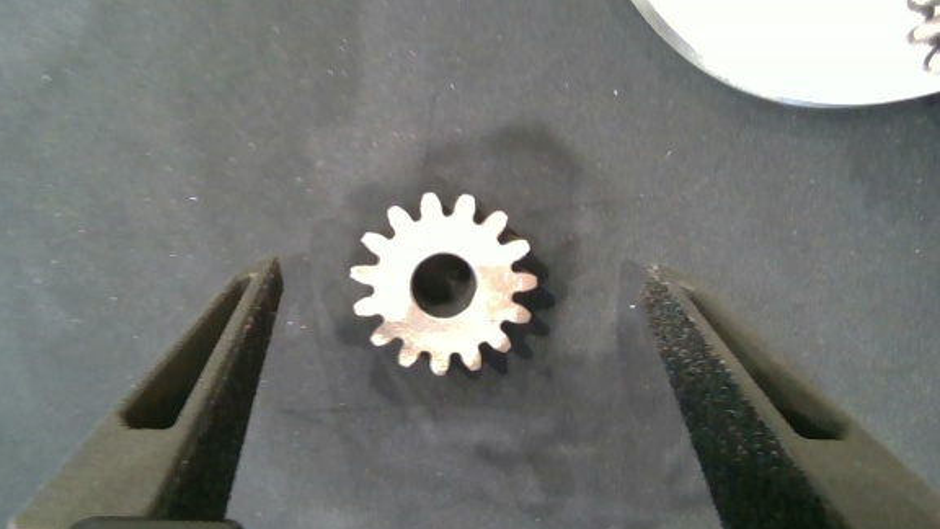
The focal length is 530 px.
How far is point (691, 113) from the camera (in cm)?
14.1
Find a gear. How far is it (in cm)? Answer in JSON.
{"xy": [444, 283], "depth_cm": 13.9}
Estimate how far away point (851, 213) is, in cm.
14.5
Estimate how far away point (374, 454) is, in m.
0.157
